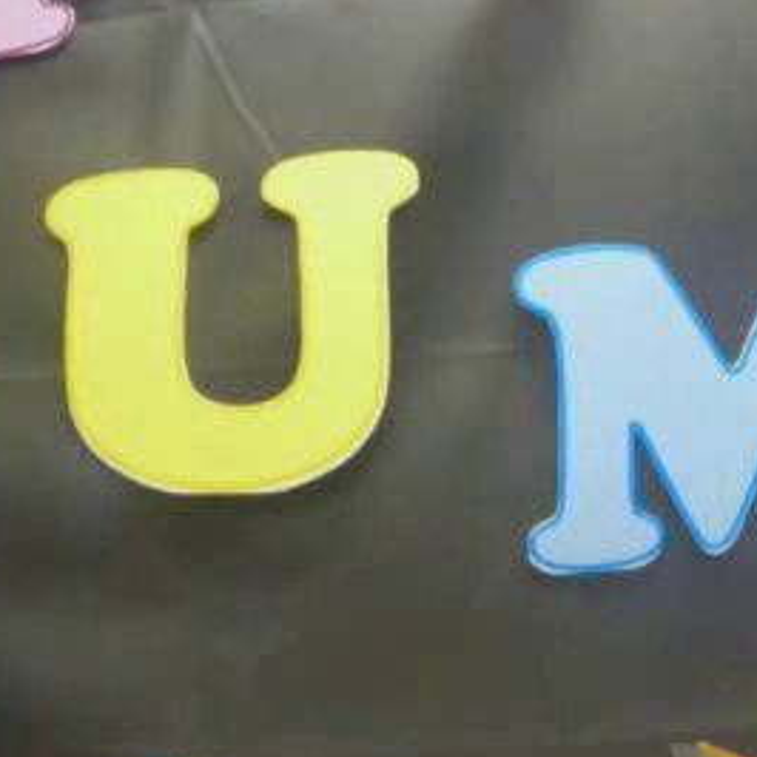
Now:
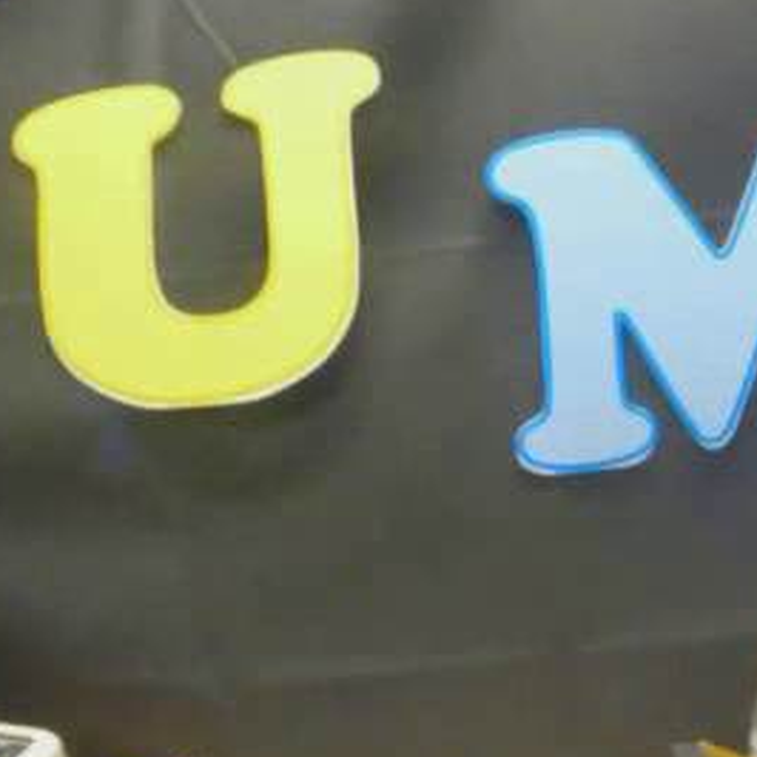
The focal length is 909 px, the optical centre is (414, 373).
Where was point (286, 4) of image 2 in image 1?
[327, 97]
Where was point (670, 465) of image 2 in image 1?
[673, 568]
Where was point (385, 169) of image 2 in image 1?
[418, 271]
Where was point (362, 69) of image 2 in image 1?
[401, 171]
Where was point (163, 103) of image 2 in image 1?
[202, 190]
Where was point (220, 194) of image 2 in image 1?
[255, 286]
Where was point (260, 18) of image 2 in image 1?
[300, 109]
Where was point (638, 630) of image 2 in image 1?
[634, 719]
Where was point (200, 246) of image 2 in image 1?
[232, 336]
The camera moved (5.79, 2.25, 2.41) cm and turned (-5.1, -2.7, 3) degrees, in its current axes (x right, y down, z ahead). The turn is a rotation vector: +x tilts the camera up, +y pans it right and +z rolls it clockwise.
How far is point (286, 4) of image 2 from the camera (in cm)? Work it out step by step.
In image 1: (327, 97)
Lens distortion: too large to triangulate
Estimated depth ≈ 75.6 cm
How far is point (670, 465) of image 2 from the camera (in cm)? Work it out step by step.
In image 1: (673, 568)
Lens distortion: too large to triangulate
Estimated depth ≈ 73.3 cm
